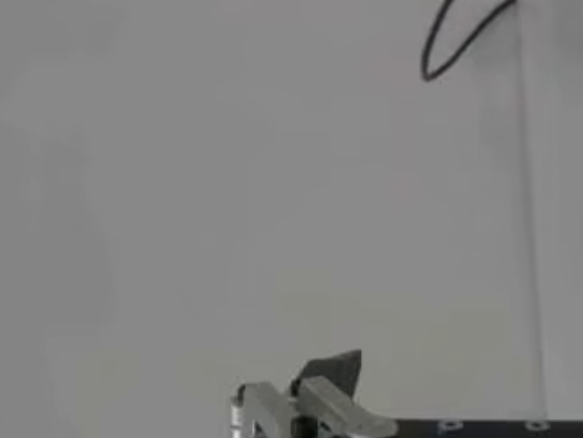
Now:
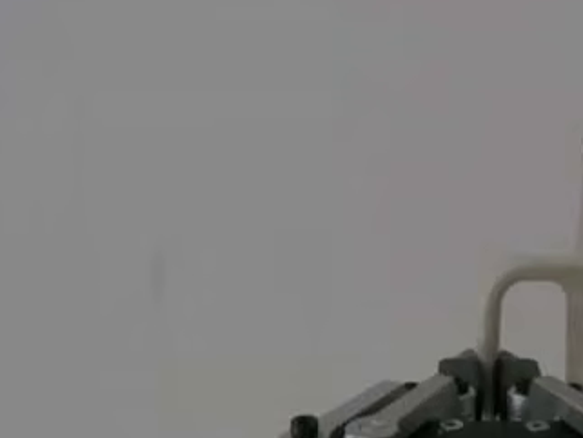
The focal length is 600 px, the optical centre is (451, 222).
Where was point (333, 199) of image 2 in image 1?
[60, 97]
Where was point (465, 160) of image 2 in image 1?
[171, 54]
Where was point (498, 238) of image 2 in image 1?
[207, 117]
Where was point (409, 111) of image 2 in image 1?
[119, 18]
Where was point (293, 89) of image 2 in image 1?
[15, 7]
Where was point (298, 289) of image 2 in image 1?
[37, 180]
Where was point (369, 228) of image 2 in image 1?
[95, 119]
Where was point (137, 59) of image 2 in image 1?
out of view
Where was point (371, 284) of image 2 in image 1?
[102, 168]
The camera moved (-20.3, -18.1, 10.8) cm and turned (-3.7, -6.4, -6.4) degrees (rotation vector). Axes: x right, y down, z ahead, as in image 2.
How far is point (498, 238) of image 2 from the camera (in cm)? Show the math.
In image 1: (207, 117)
Lens distortion: small
Corrected for the turn = (207, 117) rotated by (3.7, 6.4, 6.4) degrees = (294, 59)
Parallax in x = 294 - 498 = -204 px
Pixels from centre = 294 - 451 = -157 px
Depth = (focal length × move right - pixels from centre × move ahead) / parallax = (600 × (-20.3) - (-157) × 10.8) / (-204) = (-12180 - (-1695.6)) / (-204) = -10484.4 / (-204) = 51.4 cm
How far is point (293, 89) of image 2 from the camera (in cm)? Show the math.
In image 1: (15, 7)
Lens distortion: too large to triangulate
Estimated depth ≈ 50.1 cm
